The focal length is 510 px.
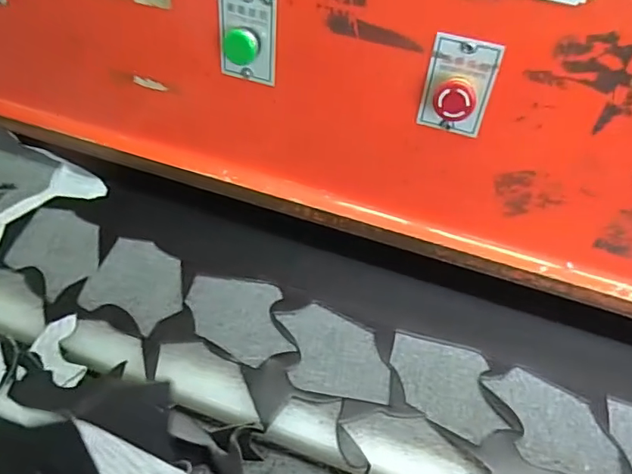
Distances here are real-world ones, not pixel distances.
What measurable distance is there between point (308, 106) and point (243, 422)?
1.075ft

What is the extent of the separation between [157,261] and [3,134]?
0.32 metres

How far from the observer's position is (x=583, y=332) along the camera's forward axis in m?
0.63

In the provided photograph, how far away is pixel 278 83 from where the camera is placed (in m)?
0.53

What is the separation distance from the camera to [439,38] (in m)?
0.45

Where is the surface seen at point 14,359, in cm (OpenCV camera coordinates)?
(-29.5, 12.0, 50.4)

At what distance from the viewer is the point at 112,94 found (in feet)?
1.98

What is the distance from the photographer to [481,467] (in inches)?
17.62

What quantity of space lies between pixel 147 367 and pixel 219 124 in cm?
28.4

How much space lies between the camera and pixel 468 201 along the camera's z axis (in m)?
0.54

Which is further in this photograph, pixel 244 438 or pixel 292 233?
pixel 292 233

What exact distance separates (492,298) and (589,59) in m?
0.32

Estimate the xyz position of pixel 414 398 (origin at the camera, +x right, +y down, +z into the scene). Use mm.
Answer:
(98, 160, 498)

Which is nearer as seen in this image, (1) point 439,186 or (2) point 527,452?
(2) point 527,452

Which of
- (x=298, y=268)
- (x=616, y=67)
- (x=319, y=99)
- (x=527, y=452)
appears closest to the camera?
(x=616, y=67)

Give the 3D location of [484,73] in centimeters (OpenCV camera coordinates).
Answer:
(15.1, -14.7, 45.0)

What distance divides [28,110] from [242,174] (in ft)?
1.01

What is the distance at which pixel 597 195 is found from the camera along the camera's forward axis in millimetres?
489

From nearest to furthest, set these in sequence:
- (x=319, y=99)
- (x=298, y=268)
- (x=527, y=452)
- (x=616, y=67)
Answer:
(x=616, y=67), (x=527, y=452), (x=319, y=99), (x=298, y=268)

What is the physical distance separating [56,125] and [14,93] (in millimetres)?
66

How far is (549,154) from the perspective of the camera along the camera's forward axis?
478 millimetres

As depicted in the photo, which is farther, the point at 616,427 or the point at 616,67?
the point at 616,427

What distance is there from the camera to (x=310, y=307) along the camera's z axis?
57.3 cm
